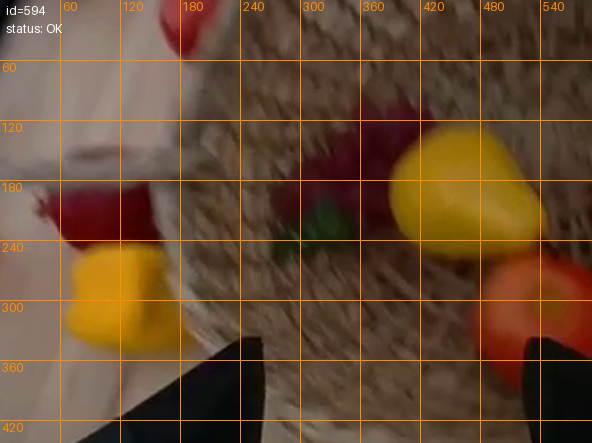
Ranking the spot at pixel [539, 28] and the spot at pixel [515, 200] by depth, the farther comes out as the spot at pixel [539, 28].
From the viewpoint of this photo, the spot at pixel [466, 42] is 459 millimeters away.
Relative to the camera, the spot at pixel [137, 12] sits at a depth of 601 millimeters.
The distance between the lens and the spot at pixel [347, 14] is 417 millimeters.
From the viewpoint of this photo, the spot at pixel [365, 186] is 390 millimeters away.
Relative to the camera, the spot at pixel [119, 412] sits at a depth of 452 millimeters.
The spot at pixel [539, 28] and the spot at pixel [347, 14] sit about 141 millimeters from each other.
